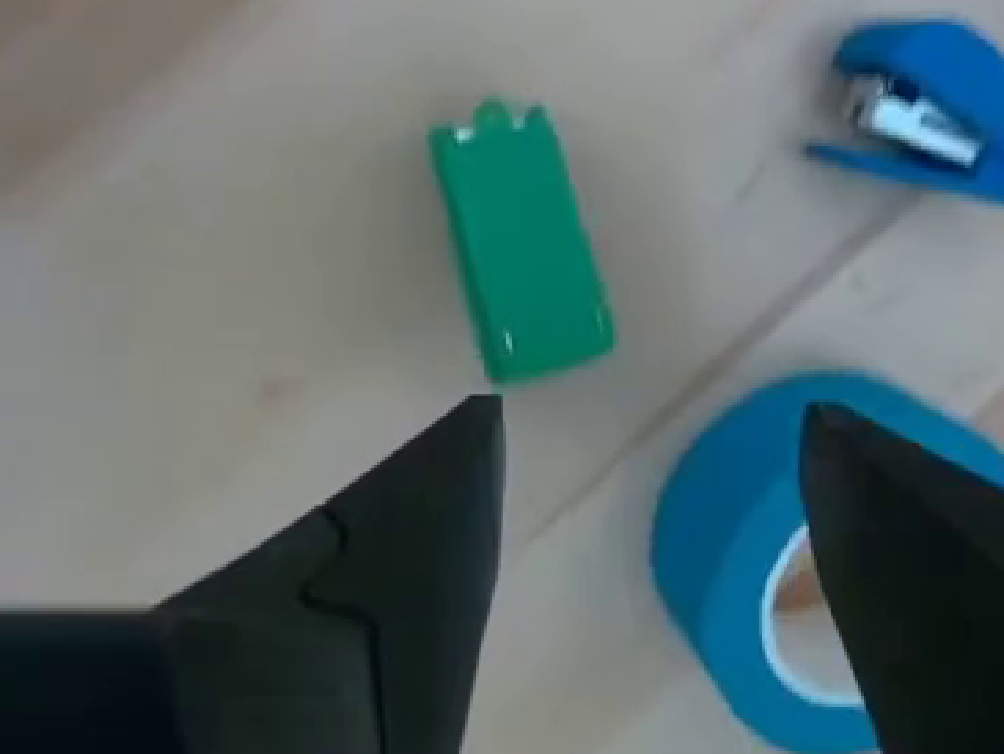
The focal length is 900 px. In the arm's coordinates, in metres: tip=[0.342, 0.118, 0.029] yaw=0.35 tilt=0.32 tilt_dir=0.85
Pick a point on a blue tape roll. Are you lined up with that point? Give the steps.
Blue tape roll: at (730, 521)
Where the gripper would land: (563, 345)
Error right in the picture ≈ 0.021 m
Error up in the picture ≈ -0.025 m
Picture right, in the arm's axes = (cos(yaw), sin(yaw)) = (cos(0.35), sin(0.35)) = (0.939, 0.343)
Picture up, in the arm's axes = (-sin(yaw), cos(yaw)) = (-0.343, 0.939)
Move = error right * picture right + error up * picture up = 0.021 * (0.939, 0.343) + (-0.025) * (-0.343, 0.939) = (0.028, -0.016) m
Target = tip + move = (0.342, 0.118) + (0.028, -0.016) = (0.370, 0.102) m
Length of the move = sqrt(0.028^2 + (-0.016)^2) = 0.032 m
Lined up (within 0.02 m)? 0.032 >= 0.02, so no
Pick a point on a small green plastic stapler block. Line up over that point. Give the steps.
Small green plastic stapler block: at (535, 293)
Where the gripper would land: (563, 345)
Error right in the picture ≈ -0.011 m
Error up in the picture ≈ 0.015 m
Picture right, in the arm's axes = (cos(yaw), sin(yaw)) = (cos(0.35), sin(0.35)) = (0.939, 0.343)
Picture up, in the arm's axes = (-sin(yaw), cos(yaw)) = (-0.343, 0.939)
Move = error right * picture right + error up * picture up = -0.011 * (0.939, 0.343) + 0.015 * (-0.343, 0.939) = (-0.015, 0.010) m
Target = tip + move = (0.342, 0.118) + (-0.015, 0.010) = (0.327, 0.128) m
Length of the move = sqrt((-0.015)^2 + 0.010^2) = 0.018 m
Already lined up (within 0.02 m)? 0.018 < 0.02, so yes
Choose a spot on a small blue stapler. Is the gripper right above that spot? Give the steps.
Small blue stapler: at (969, 136)
Where the gripper would land: (563, 345)
Error right in the picture ≈ 0.064 m
Error up in the picture ≈ 0.034 m
Picture right, in the arm's axes = (cos(yaw), sin(yaw)) = (cos(0.35), sin(0.35)) = (0.939, 0.343)
Picture up, in the arm's axes = (-sin(yaw), cos(yaw)) = (-0.343, 0.939)
Move = error right * picture right + error up * picture up = 0.064 * (0.939, 0.343) + 0.034 * (-0.343, 0.939) = (0.048, 0.054) m
Target = tip + move = (0.342, 0.118) + (0.048, 0.054) = (0.390, 0.172) m
Length of the move = sqrt(0.048^2 + 0.054^2) = 0.072 m
Lined up (within 0.02 m)? 0.072 >= 0.02, so no
